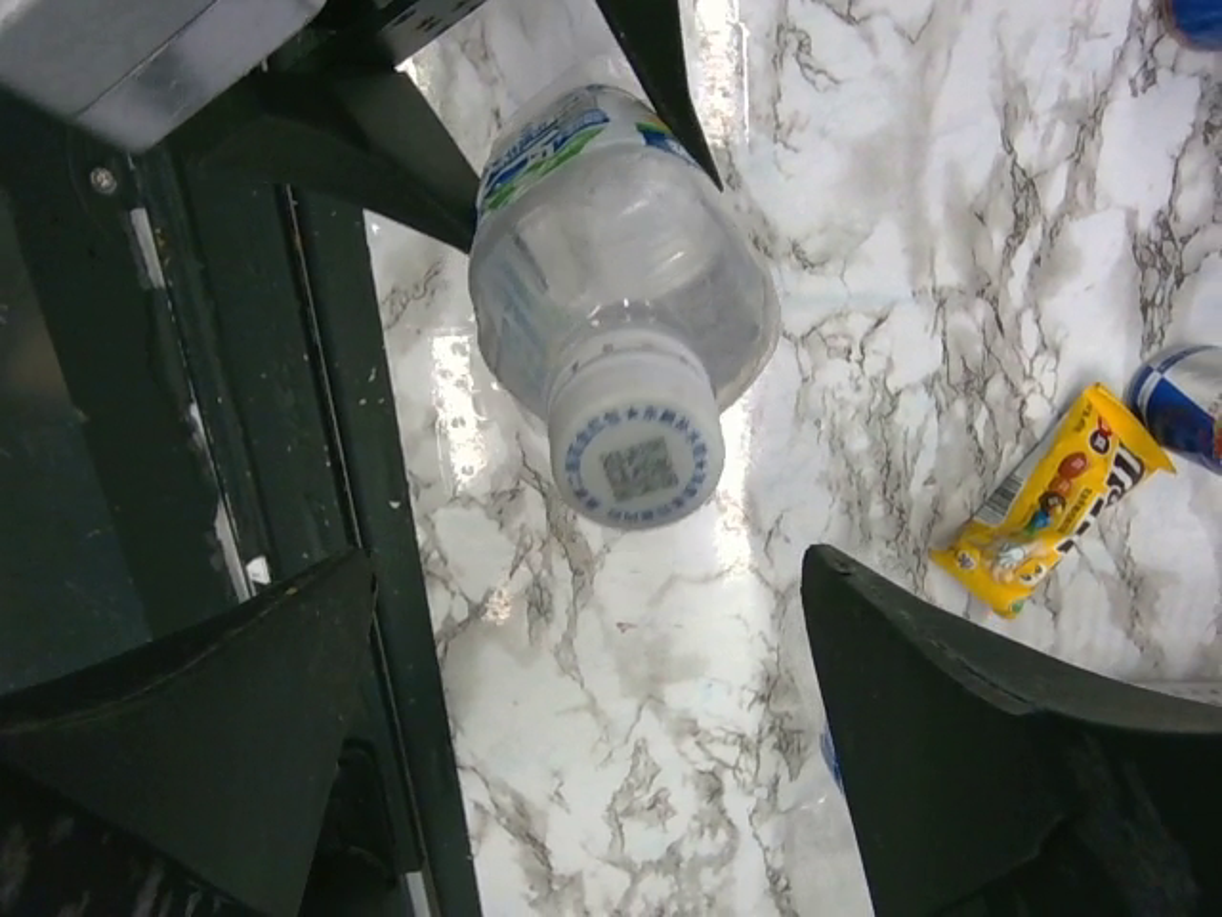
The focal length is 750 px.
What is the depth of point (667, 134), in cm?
17.3
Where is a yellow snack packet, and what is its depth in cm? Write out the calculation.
Pixel: (1096, 457)
Edges: (970, 590), (1139, 422)
Span in pixels = sqrt((1139 - 970)**2 + (590 - 422)**2) = 238 px
Actual span ~ 11.6 cm
Distance = focal length * actual span / span in pixels = 750 * 11.6 / 238 = 36.6 cm
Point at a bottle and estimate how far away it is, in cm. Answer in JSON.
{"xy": [631, 316], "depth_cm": 14.2}
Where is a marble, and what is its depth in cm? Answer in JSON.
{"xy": [974, 182], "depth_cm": 34.2}
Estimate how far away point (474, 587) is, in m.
0.416
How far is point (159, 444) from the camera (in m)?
0.383
